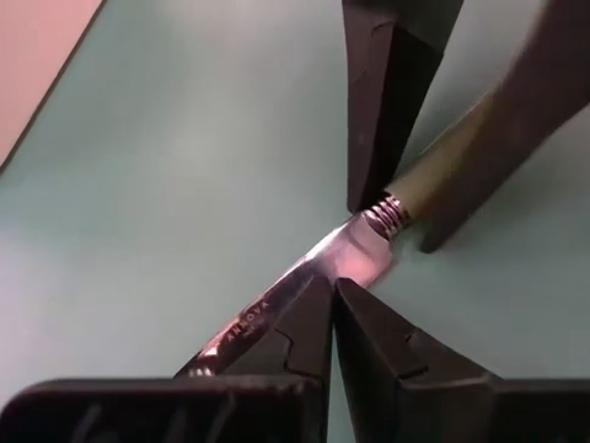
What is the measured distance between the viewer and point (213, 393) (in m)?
0.03

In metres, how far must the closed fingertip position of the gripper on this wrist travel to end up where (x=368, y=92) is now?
0.06

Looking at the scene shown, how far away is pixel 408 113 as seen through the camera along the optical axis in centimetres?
12.3

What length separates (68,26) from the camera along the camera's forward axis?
0.17 metres

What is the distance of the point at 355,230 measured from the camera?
4.67 inches

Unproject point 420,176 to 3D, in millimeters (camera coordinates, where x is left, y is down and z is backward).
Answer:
(-39, -14, -122)

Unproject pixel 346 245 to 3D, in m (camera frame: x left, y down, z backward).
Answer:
(-0.015, 0.007, -0.118)

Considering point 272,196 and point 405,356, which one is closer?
point 405,356

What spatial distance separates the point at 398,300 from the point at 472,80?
0.09 metres

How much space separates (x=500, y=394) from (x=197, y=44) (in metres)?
0.17

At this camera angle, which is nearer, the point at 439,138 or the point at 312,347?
the point at 312,347

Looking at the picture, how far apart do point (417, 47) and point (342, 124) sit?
34 mm

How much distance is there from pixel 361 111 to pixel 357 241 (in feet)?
0.13

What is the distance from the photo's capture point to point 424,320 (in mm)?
115

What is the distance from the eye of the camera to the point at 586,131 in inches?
4.99

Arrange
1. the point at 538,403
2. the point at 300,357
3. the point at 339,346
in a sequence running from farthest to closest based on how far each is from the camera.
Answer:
the point at 339,346 → the point at 300,357 → the point at 538,403

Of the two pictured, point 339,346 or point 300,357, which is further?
point 339,346

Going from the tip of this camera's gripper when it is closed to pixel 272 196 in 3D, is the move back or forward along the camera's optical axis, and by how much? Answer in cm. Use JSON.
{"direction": "forward", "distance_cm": 2.6}

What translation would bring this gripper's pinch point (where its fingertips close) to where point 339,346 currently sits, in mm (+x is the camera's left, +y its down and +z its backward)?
(0, 9, 16)

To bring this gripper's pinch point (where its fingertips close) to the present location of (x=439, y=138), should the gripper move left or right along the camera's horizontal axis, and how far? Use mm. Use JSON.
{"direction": "right", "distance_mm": 35}

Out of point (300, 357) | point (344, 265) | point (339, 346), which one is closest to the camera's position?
point (300, 357)

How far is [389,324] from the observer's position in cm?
7.6

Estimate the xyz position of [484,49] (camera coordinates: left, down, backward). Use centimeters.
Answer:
(-7.0, -6.3, -14.6)

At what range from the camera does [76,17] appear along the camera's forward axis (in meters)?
0.17

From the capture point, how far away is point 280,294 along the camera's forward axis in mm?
117

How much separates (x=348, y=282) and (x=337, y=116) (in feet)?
0.22

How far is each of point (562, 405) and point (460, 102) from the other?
0.412 ft
